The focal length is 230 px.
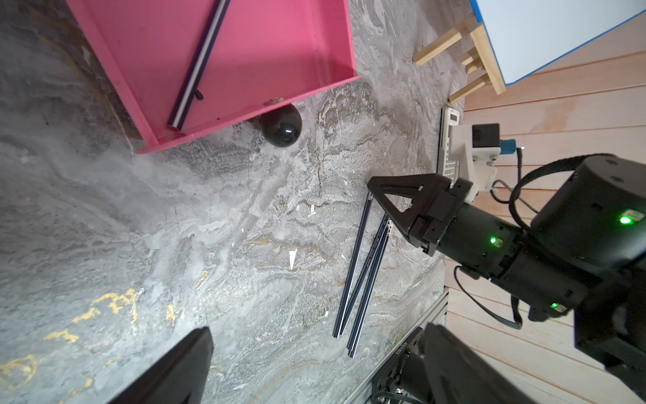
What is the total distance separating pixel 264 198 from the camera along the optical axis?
0.622ft

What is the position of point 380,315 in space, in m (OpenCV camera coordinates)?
(0.104, 0.166, 0.367)

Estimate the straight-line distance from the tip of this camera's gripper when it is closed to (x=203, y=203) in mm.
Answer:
112

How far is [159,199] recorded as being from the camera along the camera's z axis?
13.8cm

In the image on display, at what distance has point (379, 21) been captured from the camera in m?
0.271

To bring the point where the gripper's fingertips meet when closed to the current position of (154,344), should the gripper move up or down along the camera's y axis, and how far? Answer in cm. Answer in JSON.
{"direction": "down", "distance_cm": 3.2}

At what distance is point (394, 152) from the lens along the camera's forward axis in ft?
1.108

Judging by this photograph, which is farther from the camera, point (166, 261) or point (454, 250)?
point (454, 250)

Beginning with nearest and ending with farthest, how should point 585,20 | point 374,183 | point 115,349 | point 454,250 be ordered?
1. point 115,349
2. point 454,250
3. point 374,183
4. point 585,20

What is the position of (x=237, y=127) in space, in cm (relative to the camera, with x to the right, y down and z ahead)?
(-5.8, -5.5, 16.7)

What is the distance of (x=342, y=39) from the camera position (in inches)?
7.16

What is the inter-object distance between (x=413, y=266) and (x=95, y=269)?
451 millimetres

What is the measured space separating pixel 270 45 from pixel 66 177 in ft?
0.467

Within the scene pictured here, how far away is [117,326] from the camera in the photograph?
0.131 meters

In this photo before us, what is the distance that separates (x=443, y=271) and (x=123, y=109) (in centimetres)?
69.0

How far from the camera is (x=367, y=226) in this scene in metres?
0.308

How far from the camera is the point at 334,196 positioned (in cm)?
25.3

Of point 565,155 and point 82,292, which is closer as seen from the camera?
point 82,292

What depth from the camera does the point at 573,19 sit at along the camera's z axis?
31.0 centimetres

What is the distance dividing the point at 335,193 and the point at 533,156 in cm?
55.1

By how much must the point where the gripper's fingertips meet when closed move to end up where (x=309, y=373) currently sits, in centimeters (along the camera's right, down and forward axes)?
(-0.8, 12.7, 16.2)

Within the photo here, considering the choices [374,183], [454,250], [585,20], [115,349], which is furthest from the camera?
[585,20]

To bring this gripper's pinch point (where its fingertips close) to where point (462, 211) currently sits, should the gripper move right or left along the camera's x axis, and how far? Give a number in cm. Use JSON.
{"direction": "right", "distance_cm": 14.4}

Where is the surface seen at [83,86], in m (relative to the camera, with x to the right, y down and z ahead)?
(-0.115, -0.056, 0.111)

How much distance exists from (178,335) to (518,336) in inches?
29.31

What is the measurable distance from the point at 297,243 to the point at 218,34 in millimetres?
163

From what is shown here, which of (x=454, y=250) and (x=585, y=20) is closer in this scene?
(x=454, y=250)
